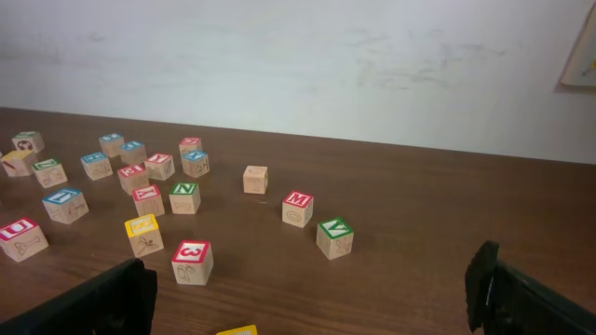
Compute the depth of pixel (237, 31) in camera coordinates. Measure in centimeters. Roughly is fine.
around 56 cm

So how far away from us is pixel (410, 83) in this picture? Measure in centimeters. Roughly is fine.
around 55 cm

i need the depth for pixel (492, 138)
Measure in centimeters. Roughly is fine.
around 57 cm

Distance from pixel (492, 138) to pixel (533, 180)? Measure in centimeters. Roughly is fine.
around 11 cm

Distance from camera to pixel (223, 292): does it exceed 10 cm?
yes

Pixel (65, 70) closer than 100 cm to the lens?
yes

